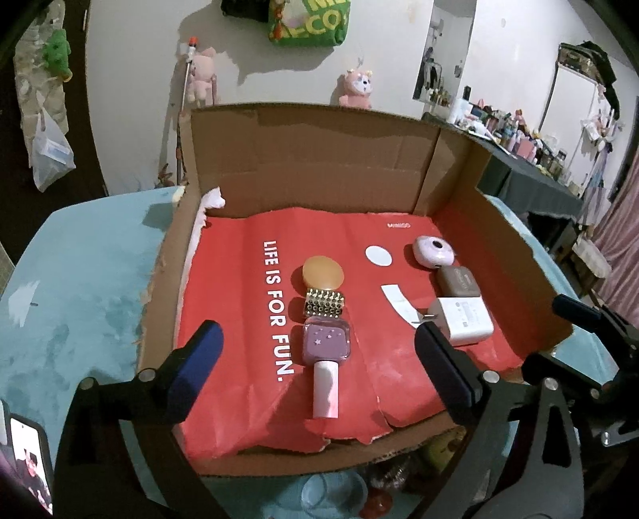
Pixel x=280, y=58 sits 32.8 inches from the camera.
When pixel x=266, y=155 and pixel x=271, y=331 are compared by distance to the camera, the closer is pixel x=271, y=331.
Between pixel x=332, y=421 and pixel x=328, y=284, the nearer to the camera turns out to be pixel x=332, y=421.
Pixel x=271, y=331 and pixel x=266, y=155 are 6.9 inches apart.
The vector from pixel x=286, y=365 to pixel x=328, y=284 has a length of 3.0 inches.
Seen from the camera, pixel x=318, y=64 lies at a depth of 34.9 inches.
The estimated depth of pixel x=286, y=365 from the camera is 6.6 inches.
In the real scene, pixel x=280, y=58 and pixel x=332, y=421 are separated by 48.2 inches, point to point.
